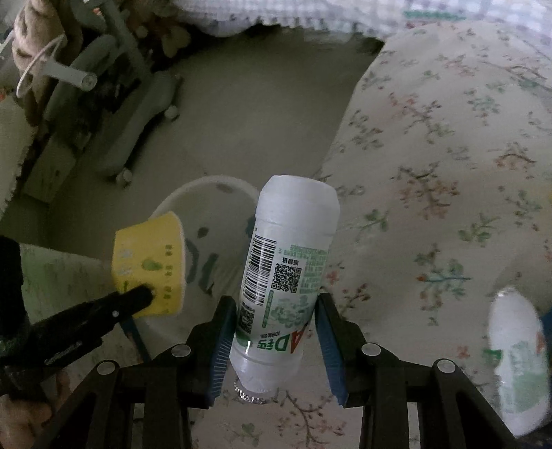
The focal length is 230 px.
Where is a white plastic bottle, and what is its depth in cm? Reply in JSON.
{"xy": [290, 248], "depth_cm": 9.5}
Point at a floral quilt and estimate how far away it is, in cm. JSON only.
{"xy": [431, 173], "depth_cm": 15.2}
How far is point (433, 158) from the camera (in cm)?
15.7
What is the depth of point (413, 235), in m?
0.139
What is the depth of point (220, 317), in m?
0.094
